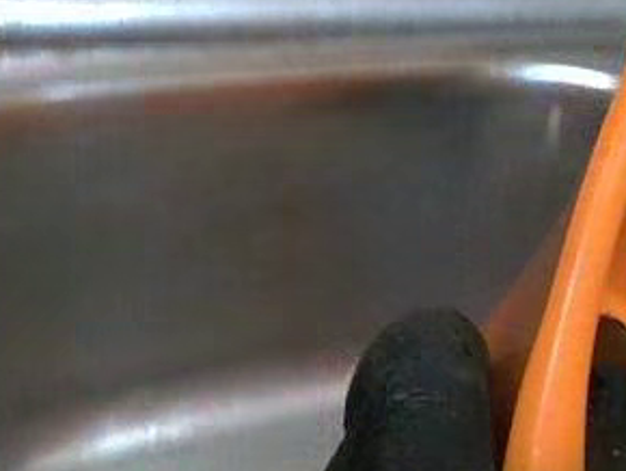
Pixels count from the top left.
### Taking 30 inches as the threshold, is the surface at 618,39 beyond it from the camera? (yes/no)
no

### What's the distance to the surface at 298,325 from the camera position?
14.3 inches

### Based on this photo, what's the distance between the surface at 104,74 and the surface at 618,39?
8.7 inches

